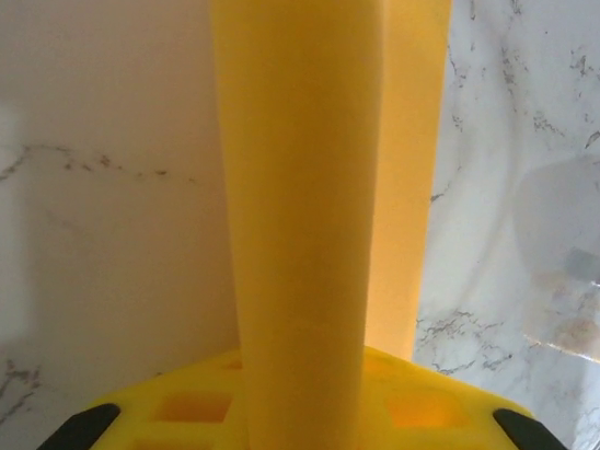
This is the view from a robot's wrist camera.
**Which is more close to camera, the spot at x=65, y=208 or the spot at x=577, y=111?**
spot at x=65, y=208

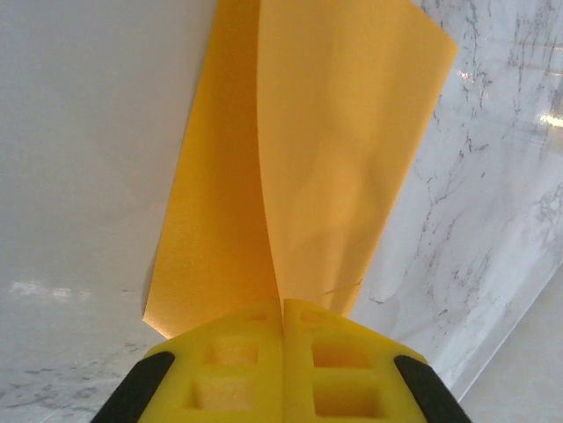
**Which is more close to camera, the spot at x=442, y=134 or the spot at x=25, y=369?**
spot at x=25, y=369

